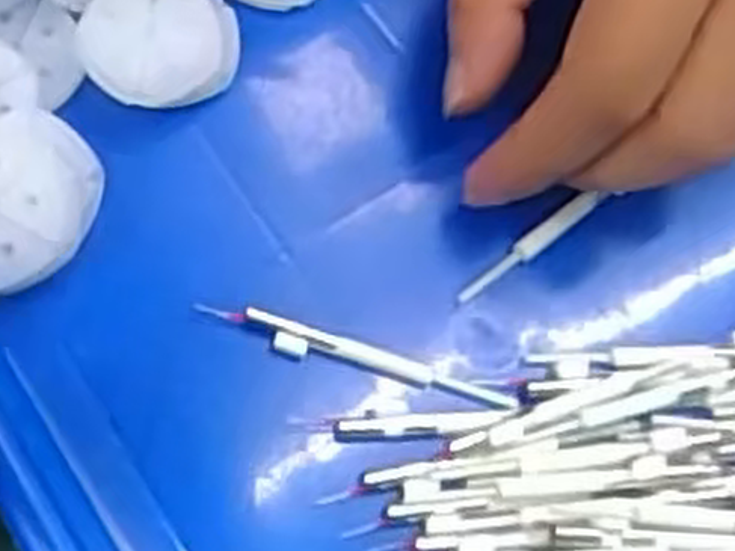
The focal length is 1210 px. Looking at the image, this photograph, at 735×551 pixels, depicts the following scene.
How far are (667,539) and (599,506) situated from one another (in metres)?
0.01

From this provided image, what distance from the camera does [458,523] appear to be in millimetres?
297

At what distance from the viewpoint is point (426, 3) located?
0.35 m

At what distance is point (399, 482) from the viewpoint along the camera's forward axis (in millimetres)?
299

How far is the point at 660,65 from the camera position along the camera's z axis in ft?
0.91

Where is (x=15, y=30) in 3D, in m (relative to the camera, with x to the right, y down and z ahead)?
(-0.095, -0.066, 0.314)

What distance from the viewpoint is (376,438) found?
301 millimetres

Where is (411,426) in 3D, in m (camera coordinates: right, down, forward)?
(0.009, 0.036, 0.302)

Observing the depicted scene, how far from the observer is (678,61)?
0.28 meters

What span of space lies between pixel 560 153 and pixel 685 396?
6.8 cm

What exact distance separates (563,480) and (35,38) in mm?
173

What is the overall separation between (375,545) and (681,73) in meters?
0.13

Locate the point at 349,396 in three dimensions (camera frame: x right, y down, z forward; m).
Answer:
(-0.005, 0.029, 0.304)

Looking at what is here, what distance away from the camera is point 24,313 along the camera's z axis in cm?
29.5

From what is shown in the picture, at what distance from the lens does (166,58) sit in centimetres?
31.0

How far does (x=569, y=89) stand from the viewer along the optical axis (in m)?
0.28

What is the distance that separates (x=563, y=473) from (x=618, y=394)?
24 millimetres
